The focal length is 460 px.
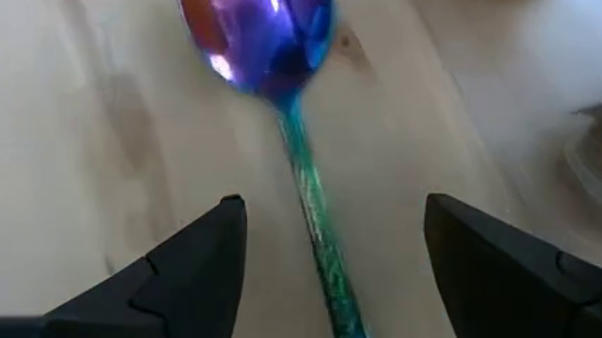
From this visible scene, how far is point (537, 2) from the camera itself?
0.135 meters

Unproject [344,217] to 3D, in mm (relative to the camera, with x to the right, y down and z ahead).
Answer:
(11, 12, 120)

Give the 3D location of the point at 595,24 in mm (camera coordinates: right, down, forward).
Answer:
(87, -42, 132)

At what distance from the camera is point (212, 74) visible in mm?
132

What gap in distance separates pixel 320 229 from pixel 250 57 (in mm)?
47

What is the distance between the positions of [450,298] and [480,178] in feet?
0.113

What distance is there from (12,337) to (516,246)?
0.246 feet

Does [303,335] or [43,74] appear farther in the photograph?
[43,74]

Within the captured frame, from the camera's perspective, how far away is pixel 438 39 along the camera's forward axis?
133 mm

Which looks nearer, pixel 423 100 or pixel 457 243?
pixel 457 243

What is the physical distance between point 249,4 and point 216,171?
0.044 m

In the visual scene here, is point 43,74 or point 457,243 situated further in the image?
point 43,74

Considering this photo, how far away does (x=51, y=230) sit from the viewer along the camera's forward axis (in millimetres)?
122

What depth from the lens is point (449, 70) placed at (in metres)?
0.130

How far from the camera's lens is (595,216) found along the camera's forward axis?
4.57 inches

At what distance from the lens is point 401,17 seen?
5.32 inches

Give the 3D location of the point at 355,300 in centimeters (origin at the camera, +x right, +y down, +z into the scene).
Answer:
(1.3, 3.2, 11.4)

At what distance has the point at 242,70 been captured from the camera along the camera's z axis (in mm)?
118

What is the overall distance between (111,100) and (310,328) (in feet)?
0.271

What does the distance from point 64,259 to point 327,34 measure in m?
0.089

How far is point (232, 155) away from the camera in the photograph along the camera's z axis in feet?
0.411
